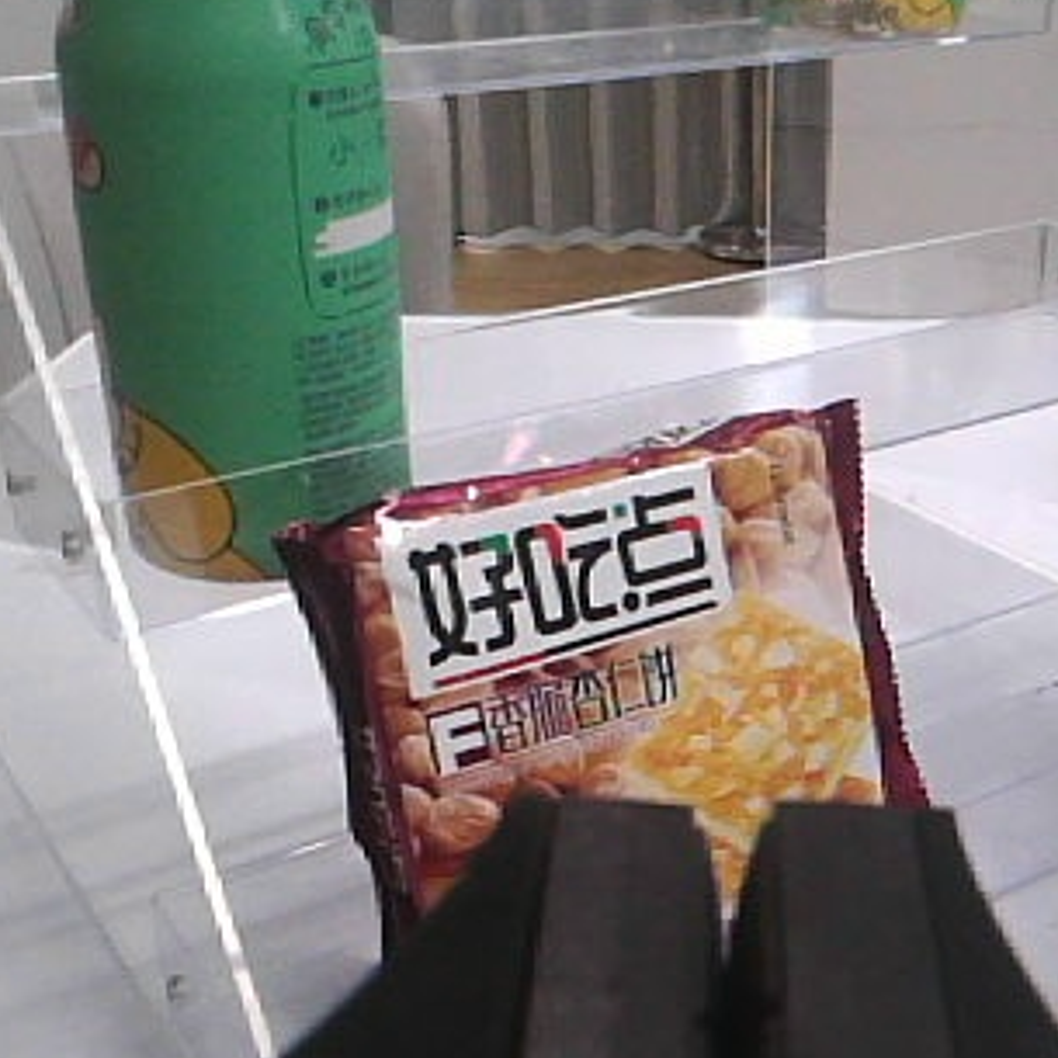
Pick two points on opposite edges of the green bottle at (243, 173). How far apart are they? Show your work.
Actual size: about 6.2 cm
Opposite edges: (78, 192), (385, 157)
Size in the image = sqrt((385 - 78)^2 + (192 - 157)^2) = 309 px
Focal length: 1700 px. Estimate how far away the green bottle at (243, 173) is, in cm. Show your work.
Depth = focal length * actual size / size in the image = 1700 * 6.2 / 309 = 34.1 cm
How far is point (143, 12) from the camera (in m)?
0.333
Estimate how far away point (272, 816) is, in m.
0.479
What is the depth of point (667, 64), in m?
0.485
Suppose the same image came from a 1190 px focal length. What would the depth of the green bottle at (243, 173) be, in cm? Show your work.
Depth = focal length * actual size / size in the image = 1190 * 6.2 / 309 = 23.9 cm
